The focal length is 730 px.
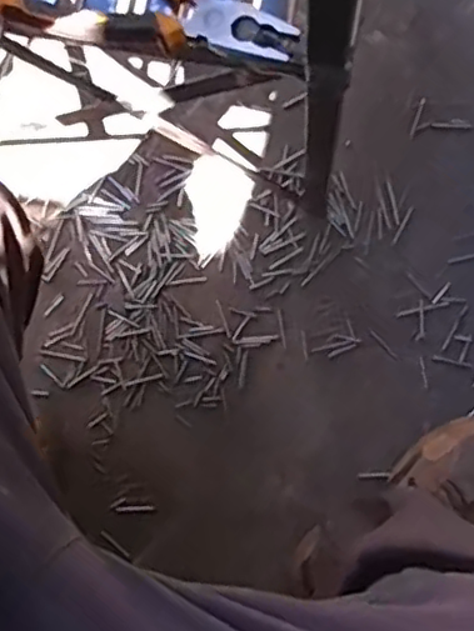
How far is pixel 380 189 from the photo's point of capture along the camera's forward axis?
873 millimetres

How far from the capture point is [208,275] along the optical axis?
2.823 feet

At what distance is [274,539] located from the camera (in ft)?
2.69

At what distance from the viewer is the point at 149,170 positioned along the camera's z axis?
873 millimetres

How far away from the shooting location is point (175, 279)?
86.4 centimetres

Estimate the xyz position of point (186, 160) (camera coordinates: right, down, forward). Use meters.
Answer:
(-0.060, -0.189, 0.871)

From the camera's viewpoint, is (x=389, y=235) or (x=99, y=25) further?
(x=389, y=235)

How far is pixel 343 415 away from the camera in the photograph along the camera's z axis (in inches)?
33.04

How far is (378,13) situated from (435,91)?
0.13m

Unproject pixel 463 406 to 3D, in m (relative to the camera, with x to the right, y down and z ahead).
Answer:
(0.258, 0.102, 0.844)

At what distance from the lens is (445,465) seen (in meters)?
0.78

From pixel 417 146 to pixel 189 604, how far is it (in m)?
0.64

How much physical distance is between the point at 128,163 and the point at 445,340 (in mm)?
431

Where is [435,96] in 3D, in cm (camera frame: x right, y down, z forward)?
(24.1, -26.6, 86.8)

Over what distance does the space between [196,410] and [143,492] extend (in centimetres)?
10.9

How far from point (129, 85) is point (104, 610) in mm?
672

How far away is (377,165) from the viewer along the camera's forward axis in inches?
34.48

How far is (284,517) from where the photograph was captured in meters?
0.82

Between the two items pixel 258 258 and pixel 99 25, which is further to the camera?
pixel 258 258

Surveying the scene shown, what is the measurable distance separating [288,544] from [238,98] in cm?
52.3
